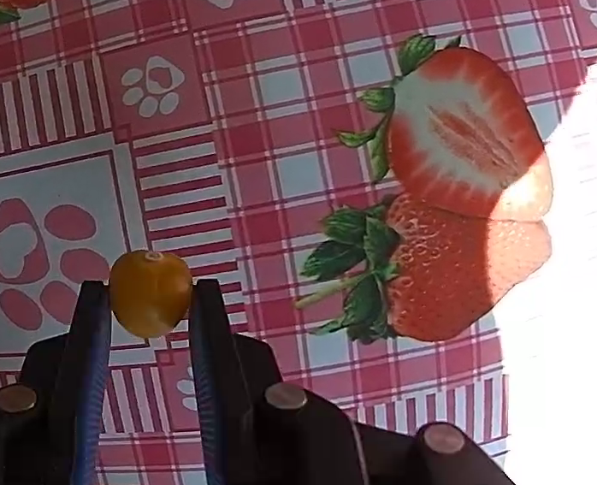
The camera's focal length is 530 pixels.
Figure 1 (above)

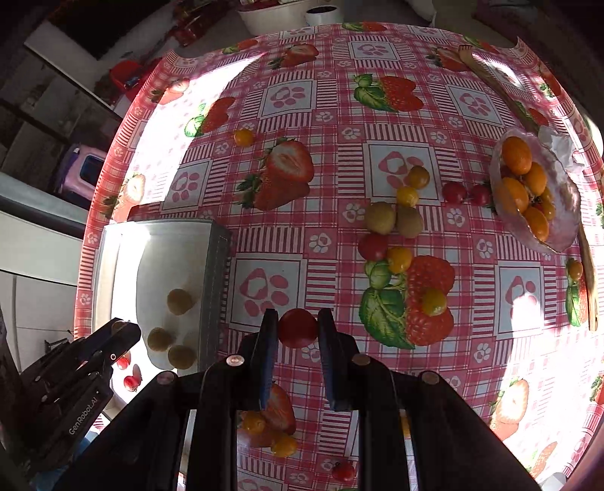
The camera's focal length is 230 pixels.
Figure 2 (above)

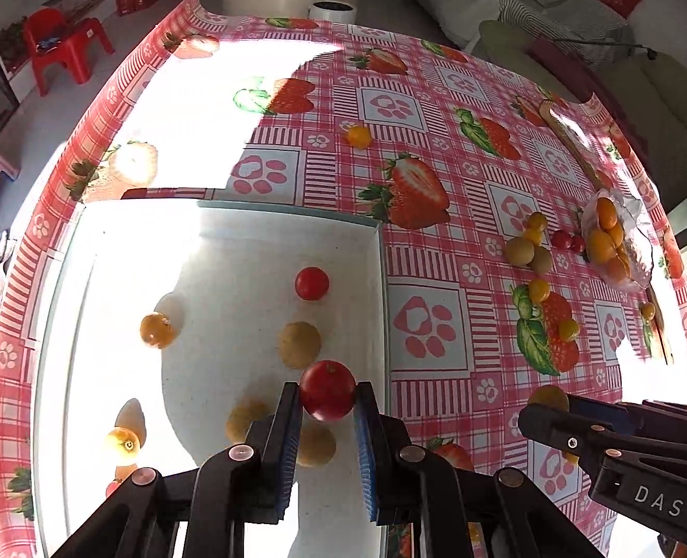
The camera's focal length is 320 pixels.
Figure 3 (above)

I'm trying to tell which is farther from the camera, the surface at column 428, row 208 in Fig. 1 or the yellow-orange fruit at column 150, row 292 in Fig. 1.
The surface at column 428, row 208 in Fig. 1.
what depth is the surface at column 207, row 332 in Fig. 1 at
96 millimetres.
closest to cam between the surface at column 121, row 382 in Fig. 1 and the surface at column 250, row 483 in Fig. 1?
The surface at column 250, row 483 in Fig. 1.
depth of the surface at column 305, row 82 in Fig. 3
319 millimetres.
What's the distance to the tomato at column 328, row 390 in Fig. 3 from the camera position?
111 millimetres.
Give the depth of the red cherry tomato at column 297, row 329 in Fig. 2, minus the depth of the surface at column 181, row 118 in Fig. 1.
-33 millimetres.
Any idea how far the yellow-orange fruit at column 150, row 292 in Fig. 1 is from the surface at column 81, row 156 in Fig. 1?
64 millimetres.
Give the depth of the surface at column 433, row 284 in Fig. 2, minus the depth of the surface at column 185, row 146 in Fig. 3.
-78 millimetres.
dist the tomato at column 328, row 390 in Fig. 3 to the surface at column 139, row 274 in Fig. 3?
163 millimetres.
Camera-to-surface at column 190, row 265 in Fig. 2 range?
231 millimetres.
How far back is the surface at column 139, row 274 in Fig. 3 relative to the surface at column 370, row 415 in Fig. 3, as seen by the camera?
99 millimetres.
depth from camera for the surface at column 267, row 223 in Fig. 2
218 millimetres.
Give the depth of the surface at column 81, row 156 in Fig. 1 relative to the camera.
150 millimetres.
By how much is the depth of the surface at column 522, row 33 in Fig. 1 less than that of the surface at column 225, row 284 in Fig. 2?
72 millimetres.
